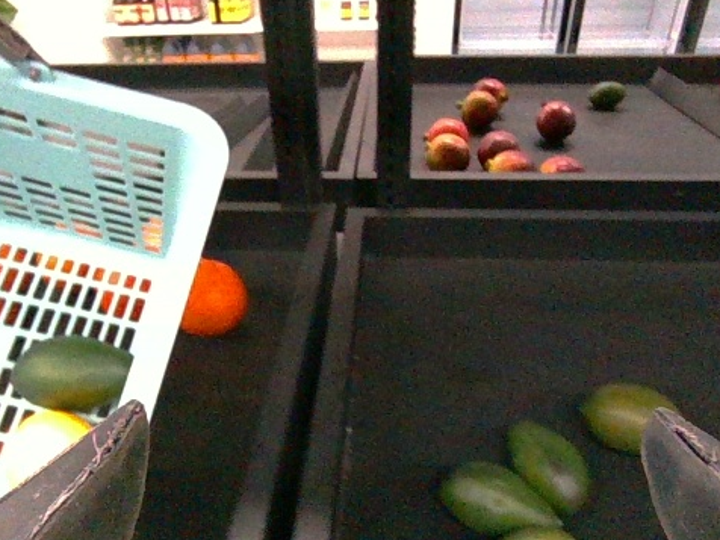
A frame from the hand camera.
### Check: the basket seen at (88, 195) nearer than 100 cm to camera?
yes

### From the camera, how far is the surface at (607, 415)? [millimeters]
I'd say 554 mm.

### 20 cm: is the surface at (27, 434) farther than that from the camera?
yes

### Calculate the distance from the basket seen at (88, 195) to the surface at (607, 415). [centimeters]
Somewhere around 48.5 cm.

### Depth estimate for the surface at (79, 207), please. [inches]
Close to 18.5 in.

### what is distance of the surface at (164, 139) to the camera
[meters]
The surface at (164, 139) sits about 0.386 m away.

